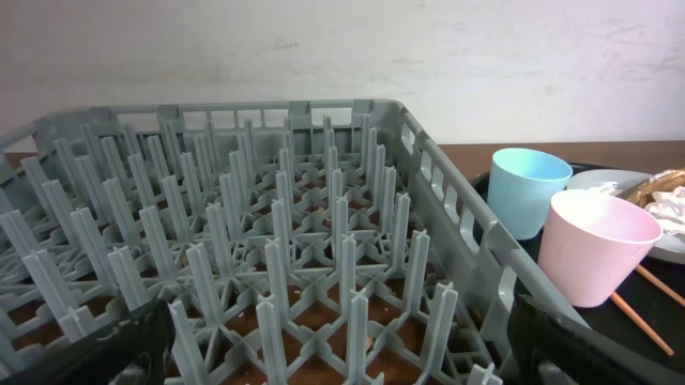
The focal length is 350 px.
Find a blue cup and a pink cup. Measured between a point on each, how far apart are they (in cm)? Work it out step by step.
Blue cup: at (517, 194), depth ≈ 35.7 cm
Pink cup: at (595, 222), depth ≈ 31.2 cm
Gap in the image plane ≈ 5.6 cm
Depth gap = 35.7 − 31.2 = 4.5 cm
Distance = √(gap in the image plane² + depth gap²) = √(5.6² + 4.5²) = 7.2 cm
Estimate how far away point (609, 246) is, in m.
0.259
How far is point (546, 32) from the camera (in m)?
0.558
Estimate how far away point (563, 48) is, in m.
0.572
